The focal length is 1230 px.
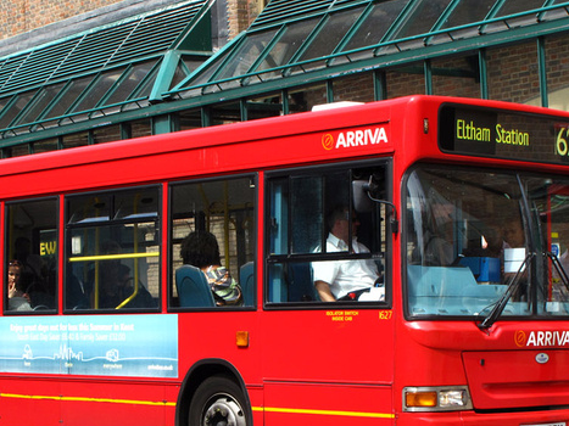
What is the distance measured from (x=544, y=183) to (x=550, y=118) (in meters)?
0.54

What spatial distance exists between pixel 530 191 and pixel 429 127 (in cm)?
111

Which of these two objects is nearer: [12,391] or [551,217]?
[551,217]

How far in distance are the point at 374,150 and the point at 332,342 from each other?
145 cm

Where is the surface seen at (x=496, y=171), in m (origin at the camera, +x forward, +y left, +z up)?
(9.15, -1.57, 0.31)

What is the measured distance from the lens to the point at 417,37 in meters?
15.8

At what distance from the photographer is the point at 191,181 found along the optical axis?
10.3 metres

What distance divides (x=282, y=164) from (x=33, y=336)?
12.1ft

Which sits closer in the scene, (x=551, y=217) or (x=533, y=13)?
(x=551, y=217)

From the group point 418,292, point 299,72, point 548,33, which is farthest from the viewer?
point 299,72

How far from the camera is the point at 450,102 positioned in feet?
29.2

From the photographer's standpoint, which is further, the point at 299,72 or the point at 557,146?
the point at 299,72

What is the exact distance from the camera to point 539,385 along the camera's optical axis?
357 inches

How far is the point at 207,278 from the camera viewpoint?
10096 millimetres

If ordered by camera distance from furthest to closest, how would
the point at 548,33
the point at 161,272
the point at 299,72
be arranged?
the point at 299,72
the point at 548,33
the point at 161,272

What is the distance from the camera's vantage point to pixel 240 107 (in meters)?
18.2

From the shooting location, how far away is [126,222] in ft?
35.6

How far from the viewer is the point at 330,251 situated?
9090 mm

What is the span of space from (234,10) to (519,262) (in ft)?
42.8

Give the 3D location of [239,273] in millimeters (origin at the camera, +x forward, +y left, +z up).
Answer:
(9826, 361, -483)

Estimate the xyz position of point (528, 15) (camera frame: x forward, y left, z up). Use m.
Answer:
(14.60, -2.85, 2.32)

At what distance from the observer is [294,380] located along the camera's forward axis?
9.32 metres

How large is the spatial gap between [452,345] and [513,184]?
1441mm
